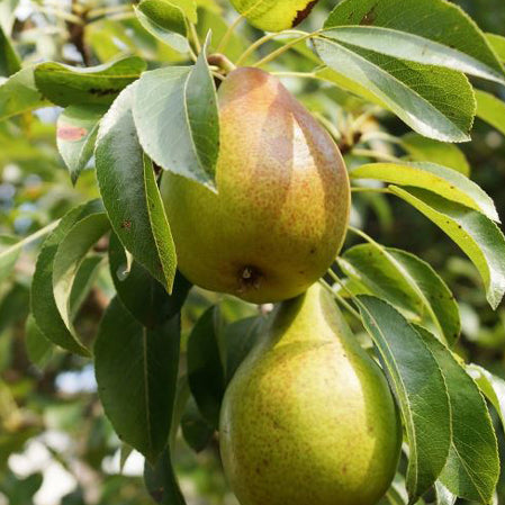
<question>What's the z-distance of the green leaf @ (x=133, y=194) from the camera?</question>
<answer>About 457 mm.</answer>
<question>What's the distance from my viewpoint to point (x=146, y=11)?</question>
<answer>About 510 mm.</answer>
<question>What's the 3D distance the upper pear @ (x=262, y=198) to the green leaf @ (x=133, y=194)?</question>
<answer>About 48 mm.</answer>
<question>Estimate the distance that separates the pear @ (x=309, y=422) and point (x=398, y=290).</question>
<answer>About 131 mm.</answer>
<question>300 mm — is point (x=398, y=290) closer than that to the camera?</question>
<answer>No.</answer>
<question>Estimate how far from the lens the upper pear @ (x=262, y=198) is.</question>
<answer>About 463 mm.</answer>
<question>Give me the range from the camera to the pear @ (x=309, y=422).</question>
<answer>About 477 mm.</answer>
